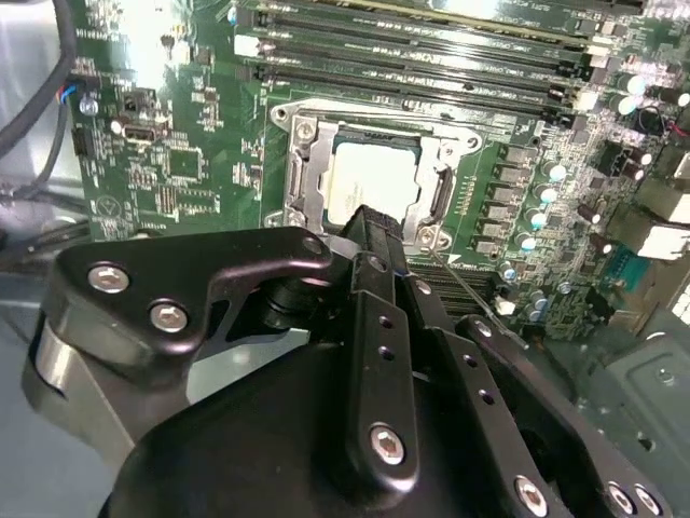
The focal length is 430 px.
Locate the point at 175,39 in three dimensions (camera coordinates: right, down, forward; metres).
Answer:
(-0.074, -0.095, 0.185)

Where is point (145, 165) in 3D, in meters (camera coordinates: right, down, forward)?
(-0.100, -0.045, 0.213)

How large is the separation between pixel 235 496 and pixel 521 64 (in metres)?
0.206

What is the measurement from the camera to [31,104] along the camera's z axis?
0.160 meters

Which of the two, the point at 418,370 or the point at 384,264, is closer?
the point at 418,370

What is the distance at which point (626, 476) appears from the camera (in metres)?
0.086

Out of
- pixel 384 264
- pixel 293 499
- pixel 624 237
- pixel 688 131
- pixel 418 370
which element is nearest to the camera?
pixel 293 499

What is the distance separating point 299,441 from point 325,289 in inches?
1.98

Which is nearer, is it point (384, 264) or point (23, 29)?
point (384, 264)

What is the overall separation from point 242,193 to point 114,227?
73 millimetres

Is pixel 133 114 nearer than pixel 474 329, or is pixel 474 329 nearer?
pixel 474 329

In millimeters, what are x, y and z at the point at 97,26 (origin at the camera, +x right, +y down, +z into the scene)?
(-106, -99, 182)

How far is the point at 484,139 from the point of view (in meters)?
0.213

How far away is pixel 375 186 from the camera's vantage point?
8.45 inches

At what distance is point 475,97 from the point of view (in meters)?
0.201

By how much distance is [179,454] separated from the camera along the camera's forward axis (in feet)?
0.186

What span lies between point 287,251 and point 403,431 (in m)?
0.054

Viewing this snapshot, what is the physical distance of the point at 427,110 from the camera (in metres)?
0.204

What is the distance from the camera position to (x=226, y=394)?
70 millimetres

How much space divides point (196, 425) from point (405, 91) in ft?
0.581

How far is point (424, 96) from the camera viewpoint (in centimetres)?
20.0

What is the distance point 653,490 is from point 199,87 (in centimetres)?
21.1

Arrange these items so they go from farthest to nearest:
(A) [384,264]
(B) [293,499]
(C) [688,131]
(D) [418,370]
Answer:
(C) [688,131], (A) [384,264], (D) [418,370], (B) [293,499]
